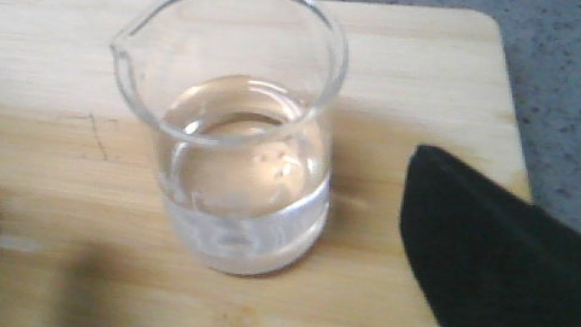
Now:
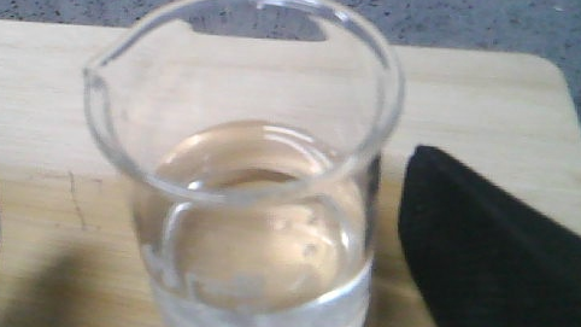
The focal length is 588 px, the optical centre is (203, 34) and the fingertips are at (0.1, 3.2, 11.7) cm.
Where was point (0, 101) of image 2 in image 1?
[26, 54]
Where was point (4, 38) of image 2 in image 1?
out of view
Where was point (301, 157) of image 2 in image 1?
[277, 103]
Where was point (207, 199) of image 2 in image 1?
[207, 143]
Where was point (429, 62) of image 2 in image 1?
[390, 17]
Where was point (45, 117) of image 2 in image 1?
[66, 68]
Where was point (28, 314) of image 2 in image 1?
[65, 224]
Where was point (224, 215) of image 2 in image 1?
[218, 151]
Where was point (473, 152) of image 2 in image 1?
[418, 95]
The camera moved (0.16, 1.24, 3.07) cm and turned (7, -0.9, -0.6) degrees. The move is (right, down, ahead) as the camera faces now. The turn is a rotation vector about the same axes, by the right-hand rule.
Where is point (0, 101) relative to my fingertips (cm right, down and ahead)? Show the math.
Same point in image 1: (26, 54)
Lens distortion: small
Without the rotation = (26, 54) rotated by (-7, 0.9, 0.6) degrees = (33, 124)
Shift in x = 33 - 0 = 33 px
Pixels from centre = 33 - 203 = -170 px
Depth = (focal length * move right - pixels from centre * move ahead) / shift = (588 * 0.16 - (-170) * 3.07) / 33 = (94.08 - (-521.9)) / 33 = 615.98 / 33 = 18.7 cm
Right of the camera = (x - centre x) * depth / focal length = (0 - 203) * 18.7 / 588 = -6.5 cm
Down from the camera = (y - centre y) * depth / focal length = (101 - 34) * 18.7 / 588 = 2.1 cm
From the fingertips = (right, down, depth) - fingertips = (-6.5, 2.1, 18.7) - (0.1, 3.2, 11.7) = (-6.6, -1.1, 7.0) cm
Between the fingers? no
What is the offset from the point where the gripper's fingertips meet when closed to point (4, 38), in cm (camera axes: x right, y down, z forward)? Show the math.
Same point in image 1: out of view, so can't triangulate
Depth ≈ 21.4 cm
Right of the camera = (x - centre x) * depth / focal length = (4 - 203) * 21.4 / 588 = -7.2 cm
Down from the camera = (y - centre y) * depth / focal length = (38 - 34) * 21.4 / 588 = 0.1 cm
From the fingertips = (right, down, depth) - fingertips = (-7.2, 0.1, 21.4) - (0.1, 3.2, 11.7) = (-7.3, -3.1, 9.7) cm
Between the fingers? no
